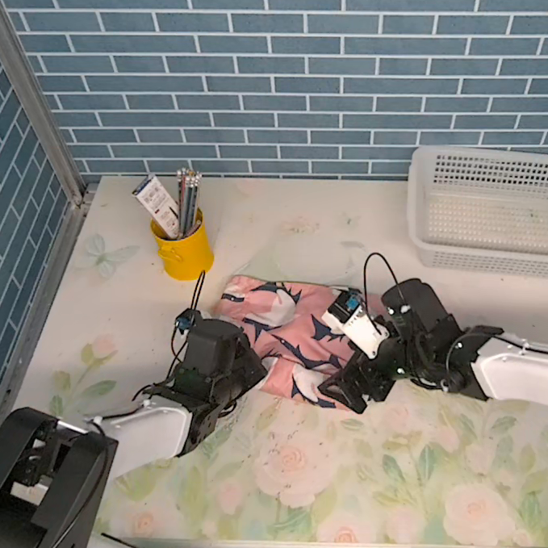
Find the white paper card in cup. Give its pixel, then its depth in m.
(148, 191), 0.984 m
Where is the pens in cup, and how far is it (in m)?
(187, 182), 0.997 m
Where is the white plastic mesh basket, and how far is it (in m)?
(495, 213), 1.190 m
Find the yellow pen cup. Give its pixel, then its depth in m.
(189, 257), 1.031 m
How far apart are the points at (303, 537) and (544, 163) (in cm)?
79.3
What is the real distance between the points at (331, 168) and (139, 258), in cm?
42.1
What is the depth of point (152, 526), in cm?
81.9
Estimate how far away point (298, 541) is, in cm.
81.0
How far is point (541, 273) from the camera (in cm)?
105.8
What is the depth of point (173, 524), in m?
0.824
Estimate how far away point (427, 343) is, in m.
0.719
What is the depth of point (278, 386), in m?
0.907
